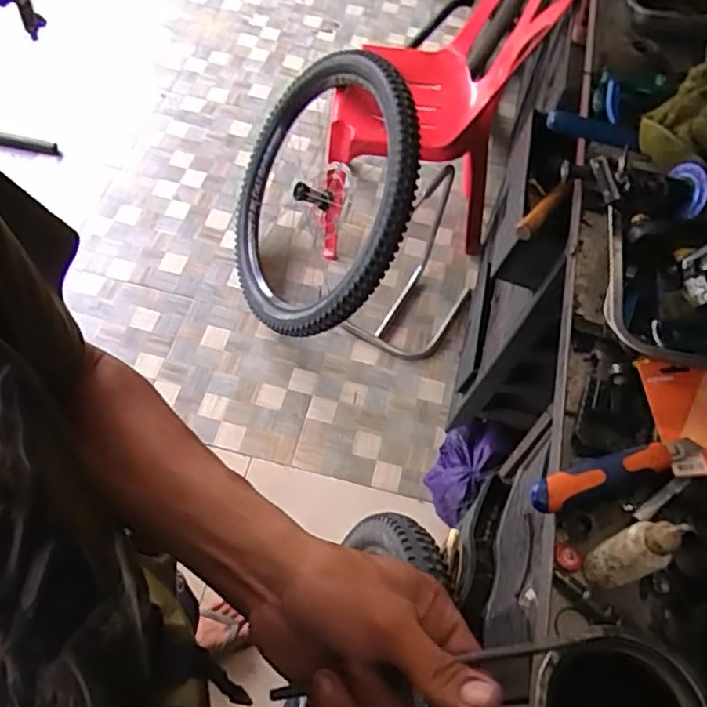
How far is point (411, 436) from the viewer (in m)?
1.59

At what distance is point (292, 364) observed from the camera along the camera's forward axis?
1.69 m

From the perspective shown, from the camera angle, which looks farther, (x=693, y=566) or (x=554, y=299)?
(x=554, y=299)

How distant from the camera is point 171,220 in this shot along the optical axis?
6.236 feet

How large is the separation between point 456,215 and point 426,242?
0.15m

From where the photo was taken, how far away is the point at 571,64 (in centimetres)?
128.5

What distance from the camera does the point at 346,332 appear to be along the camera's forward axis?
5.734 ft

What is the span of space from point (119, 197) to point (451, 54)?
1058mm

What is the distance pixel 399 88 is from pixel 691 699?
119.8 centimetres

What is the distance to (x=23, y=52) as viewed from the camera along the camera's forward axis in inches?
77.91

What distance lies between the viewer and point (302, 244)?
1804 millimetres

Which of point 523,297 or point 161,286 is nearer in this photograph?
point 523,297

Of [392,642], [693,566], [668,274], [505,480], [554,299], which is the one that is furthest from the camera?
[554,299]

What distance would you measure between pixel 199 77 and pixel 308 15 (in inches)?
20.79

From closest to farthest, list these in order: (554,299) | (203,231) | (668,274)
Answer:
(668,274)
(554,299)
(203,231)

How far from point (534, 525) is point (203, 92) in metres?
2.01

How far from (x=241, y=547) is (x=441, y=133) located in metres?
1.58

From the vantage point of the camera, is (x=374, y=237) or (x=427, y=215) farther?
(x=427, y=215)

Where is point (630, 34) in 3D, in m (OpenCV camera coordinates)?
(0.449, -0.517, 1.020)

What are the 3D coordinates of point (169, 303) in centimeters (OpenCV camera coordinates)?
(-51.1, -13.8, 175.1)

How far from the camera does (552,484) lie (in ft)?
2.00

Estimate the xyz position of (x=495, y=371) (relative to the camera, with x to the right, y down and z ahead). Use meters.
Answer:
(0.302, 0.039, 1.337)

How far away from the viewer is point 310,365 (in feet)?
5.59
